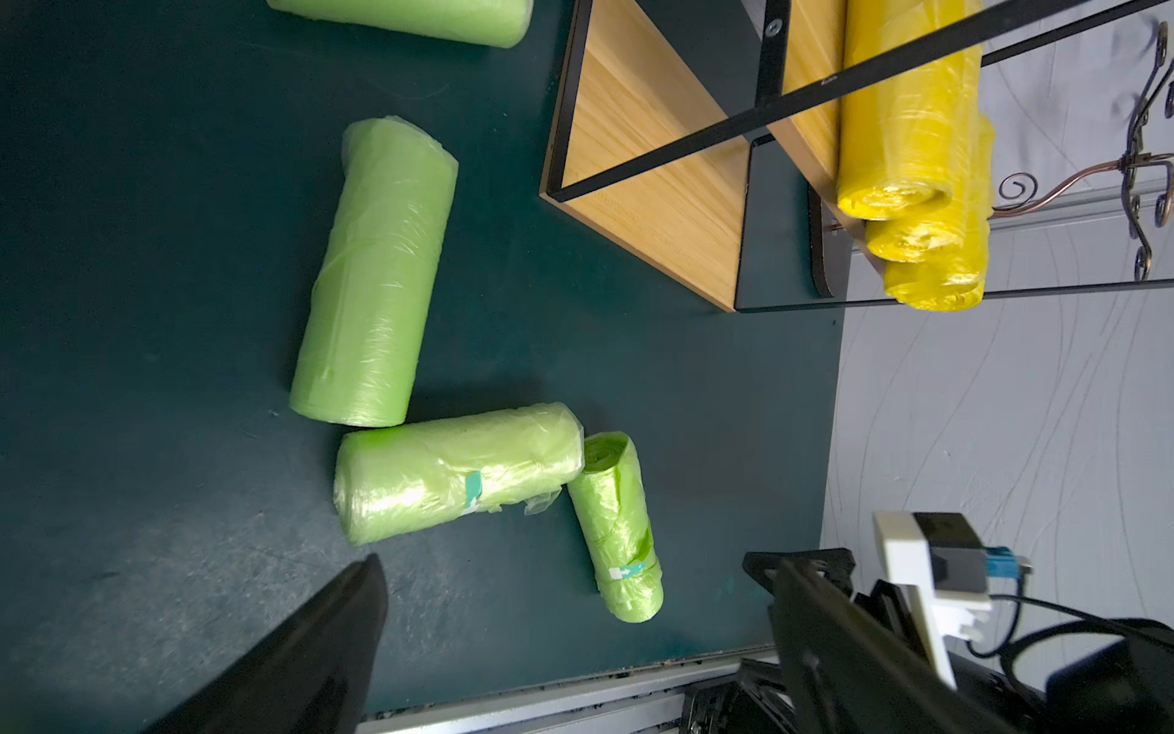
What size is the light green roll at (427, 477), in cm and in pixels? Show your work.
Actual size ≈ 13.7 cm
Edges: (334, 492), (582, 454)
Apparent size = √((582 - 334)² + (492 - 454)²) = 251 px
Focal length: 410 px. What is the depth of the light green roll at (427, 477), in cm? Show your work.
Distance from the camera = focal length × actual size / apparent size = 410 × 13.7 / 251 = 22.4 cm
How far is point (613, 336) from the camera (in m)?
0.358
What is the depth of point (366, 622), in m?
0.090
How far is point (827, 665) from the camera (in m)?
0.073
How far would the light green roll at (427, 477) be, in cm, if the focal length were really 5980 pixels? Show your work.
Distance from the camera = focal length × actual size / apparent size = 5980 × 13.7 / 251 = 326.4 cm
